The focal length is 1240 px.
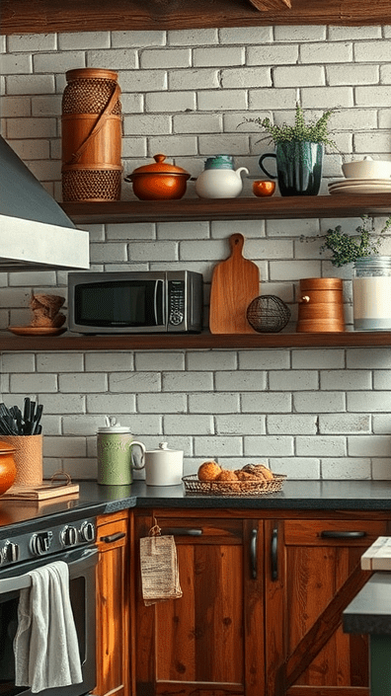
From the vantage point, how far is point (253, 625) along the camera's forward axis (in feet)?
15.1

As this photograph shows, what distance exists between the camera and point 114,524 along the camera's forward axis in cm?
456

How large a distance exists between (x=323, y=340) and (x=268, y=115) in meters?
1.02

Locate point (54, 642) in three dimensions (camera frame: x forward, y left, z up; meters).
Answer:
(3.78, 0.43, -0.91)

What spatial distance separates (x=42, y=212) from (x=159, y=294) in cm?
80

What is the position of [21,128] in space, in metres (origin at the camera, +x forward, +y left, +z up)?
(5.46, 0.76, 0.96)

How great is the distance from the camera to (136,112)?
17.5 ft

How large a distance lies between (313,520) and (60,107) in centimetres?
215

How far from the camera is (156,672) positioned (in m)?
4.69

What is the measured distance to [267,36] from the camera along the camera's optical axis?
5241 mm

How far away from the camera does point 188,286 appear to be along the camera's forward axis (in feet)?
16.3

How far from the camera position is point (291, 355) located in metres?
5.21

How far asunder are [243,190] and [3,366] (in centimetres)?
131

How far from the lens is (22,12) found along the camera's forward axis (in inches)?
212

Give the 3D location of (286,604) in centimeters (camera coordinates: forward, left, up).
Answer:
(457, -34, -95)

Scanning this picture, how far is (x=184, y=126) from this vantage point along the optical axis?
5.31 meters

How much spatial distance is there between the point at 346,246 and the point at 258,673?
5.66 ft

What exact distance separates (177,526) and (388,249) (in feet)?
4.77
